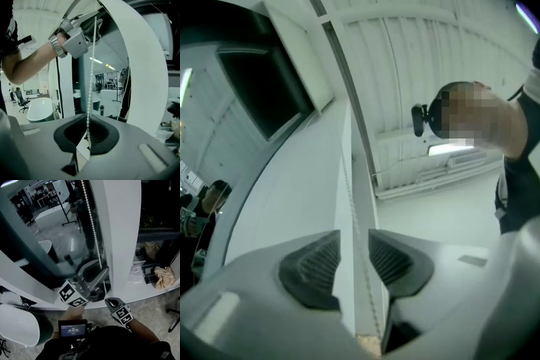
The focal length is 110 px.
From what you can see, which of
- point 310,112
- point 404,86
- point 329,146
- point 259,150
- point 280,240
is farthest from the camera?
point 259,150

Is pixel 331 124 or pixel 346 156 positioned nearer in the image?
pixel 346 156

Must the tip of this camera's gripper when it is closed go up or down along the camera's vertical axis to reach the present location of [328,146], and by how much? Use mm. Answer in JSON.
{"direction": "up", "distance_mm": 150}

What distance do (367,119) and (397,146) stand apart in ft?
2.553

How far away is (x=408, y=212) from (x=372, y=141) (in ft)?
5.566

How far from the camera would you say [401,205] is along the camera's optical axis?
2.279 metres

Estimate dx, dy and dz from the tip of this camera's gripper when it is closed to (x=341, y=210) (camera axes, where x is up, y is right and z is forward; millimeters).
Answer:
(-2, -31, 72)

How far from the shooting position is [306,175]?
0.750 feet

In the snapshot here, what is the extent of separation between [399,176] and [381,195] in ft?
2.006

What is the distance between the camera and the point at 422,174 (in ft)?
7.260

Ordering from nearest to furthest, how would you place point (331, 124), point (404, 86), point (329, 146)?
point (329, 146) < point (331, 124) < point (404, 86)

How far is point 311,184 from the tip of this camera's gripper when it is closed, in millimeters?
145

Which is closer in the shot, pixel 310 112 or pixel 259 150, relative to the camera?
pixel 310 112

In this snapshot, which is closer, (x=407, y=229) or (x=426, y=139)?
(x=426, y=139)

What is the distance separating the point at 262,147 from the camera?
4.685 ft

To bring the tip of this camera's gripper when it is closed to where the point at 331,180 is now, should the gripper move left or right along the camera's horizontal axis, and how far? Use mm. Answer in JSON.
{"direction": "left", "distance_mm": 54}

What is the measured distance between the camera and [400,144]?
5.516 feet

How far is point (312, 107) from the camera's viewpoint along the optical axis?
837 millimetres

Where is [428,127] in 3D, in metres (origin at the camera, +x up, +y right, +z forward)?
(0.770, 1.030, 1.339)

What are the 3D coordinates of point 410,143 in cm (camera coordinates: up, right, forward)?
(62.2, 85.9, 166.2)

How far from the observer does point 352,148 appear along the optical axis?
1368 millimetres

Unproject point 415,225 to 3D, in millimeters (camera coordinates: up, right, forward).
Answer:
(-921, 1134, 1950)

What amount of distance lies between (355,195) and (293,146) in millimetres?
816

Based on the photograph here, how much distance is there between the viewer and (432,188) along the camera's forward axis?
2.265 metres

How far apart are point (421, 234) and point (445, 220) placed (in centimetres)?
60.9

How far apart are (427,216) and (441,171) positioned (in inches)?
42.34

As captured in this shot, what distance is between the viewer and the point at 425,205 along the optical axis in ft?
7.012
